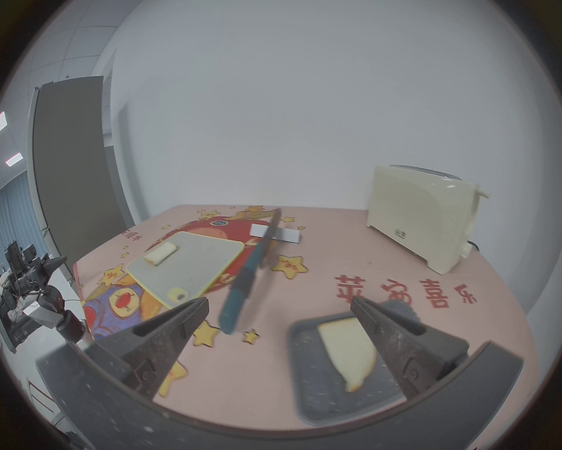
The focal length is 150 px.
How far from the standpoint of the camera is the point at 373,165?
404 millimetres

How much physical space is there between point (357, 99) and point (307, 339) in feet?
1.863

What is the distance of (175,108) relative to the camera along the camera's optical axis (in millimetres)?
532

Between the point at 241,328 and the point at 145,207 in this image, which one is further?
the point at 145,207

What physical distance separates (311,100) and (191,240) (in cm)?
53.8

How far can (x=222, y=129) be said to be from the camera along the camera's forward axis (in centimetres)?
51.2

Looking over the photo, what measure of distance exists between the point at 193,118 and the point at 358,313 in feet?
2.698

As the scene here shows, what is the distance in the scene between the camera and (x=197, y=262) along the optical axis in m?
0.282

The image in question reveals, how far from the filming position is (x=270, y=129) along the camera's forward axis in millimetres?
462

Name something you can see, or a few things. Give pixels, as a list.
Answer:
- dark tray [310,375]

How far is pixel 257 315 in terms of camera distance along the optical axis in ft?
0.588

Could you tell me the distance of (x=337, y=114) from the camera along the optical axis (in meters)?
0.377

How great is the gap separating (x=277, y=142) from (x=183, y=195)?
1.972ft

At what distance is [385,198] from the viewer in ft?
1.041

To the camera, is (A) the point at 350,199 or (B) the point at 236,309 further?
(A) the point at 350,199

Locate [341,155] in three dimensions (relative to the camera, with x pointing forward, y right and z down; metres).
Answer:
(0.426, 0.187, -0.216)

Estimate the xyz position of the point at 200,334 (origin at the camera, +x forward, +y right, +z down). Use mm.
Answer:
(151, -101, 137)

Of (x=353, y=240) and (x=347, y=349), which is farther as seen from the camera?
(x=353, y=240)
